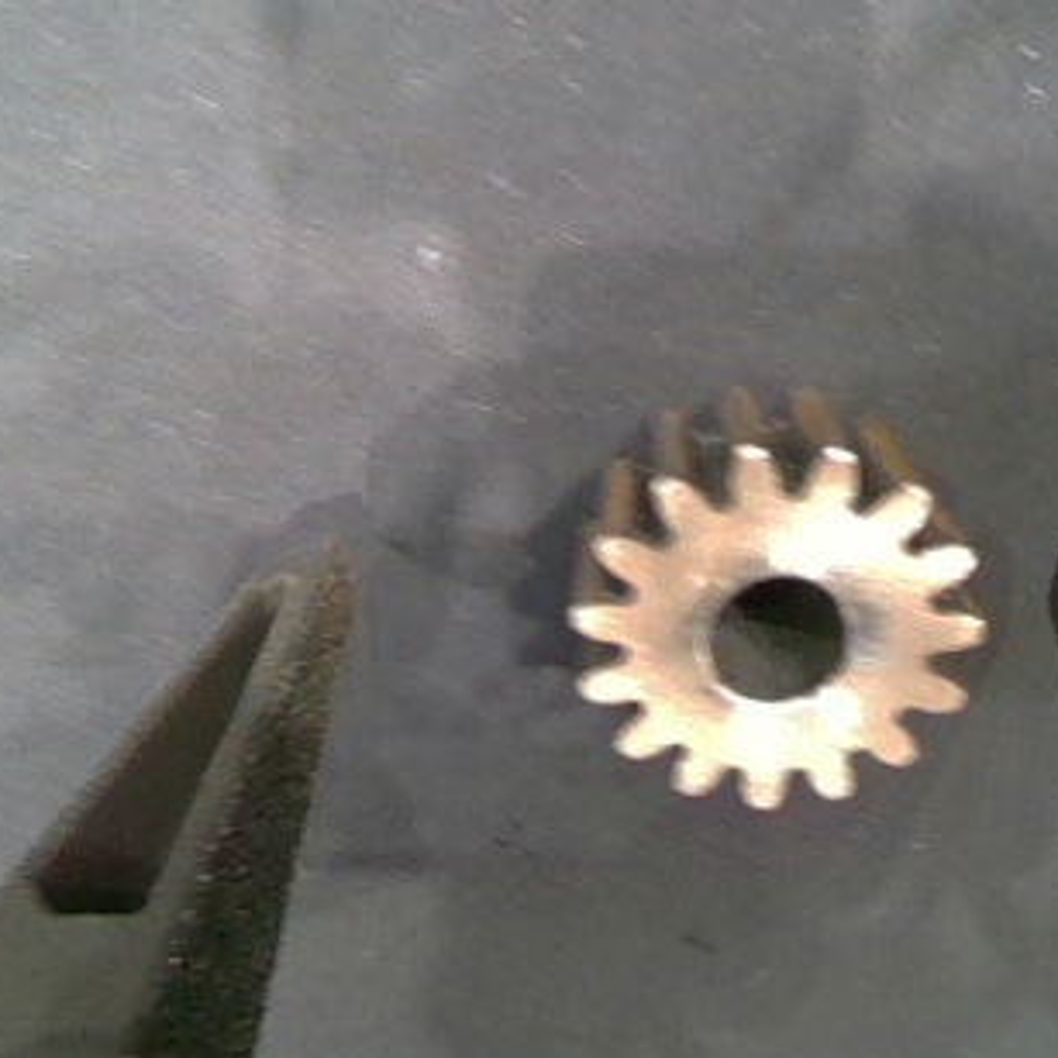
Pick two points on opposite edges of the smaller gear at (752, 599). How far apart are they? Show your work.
Actual span ~ 4.0 cm
Edges: (574, 626), (973, 566)
Apparent span = sqrt((973 - 574)**2 + (626 - 566)**2) = 403 px
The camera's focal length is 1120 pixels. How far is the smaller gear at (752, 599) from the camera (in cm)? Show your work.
Depth = focal length * actual span / apparent span = 1120 * 4.0 / 403 = 11.1 cm
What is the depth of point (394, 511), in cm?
13.4
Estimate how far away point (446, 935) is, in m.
0.16
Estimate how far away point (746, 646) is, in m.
0.12
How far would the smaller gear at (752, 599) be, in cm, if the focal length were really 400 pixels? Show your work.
Depth = focal length * actual span / apparent span = 400 * 4.0 / 403 = 4.0 cm
